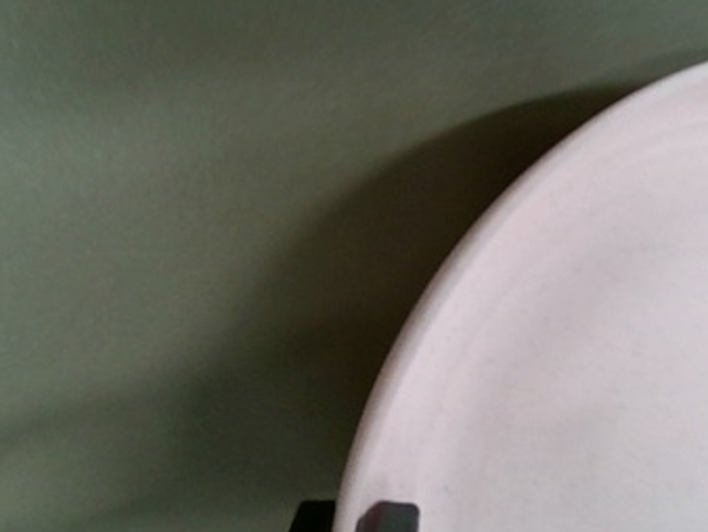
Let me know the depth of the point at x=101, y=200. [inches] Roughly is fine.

6 inches

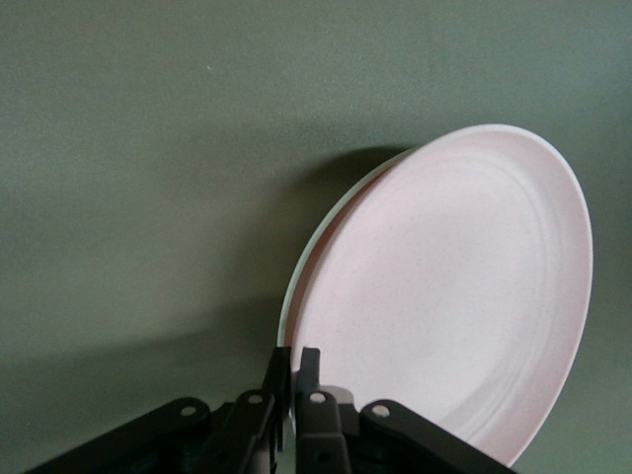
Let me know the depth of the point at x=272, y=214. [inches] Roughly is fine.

7 inches

